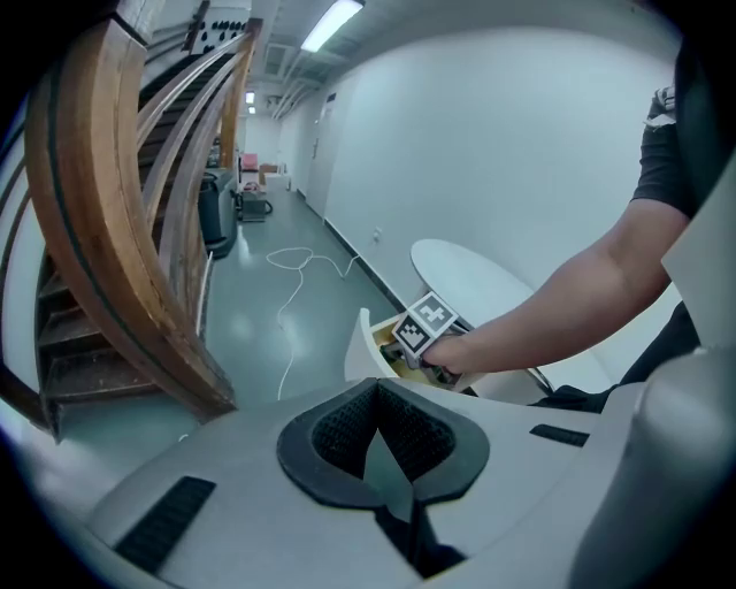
(1) Distance of the spot at [298, 283] from the lens (centimeters)?
Solution: 133
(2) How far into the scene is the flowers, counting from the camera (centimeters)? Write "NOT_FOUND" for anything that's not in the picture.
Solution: NOT_FOUND
(3) Find the drawer. Give the pixel, then the depth in centimeters. Write "NOT_FOUND" for anything that's not in the picture.
Solution: [361, 344], 31 cm
(4) How long would a straight line from the spot at [359, 219] to the spot at [357, 261] be (centimeters)?
Solution: 43
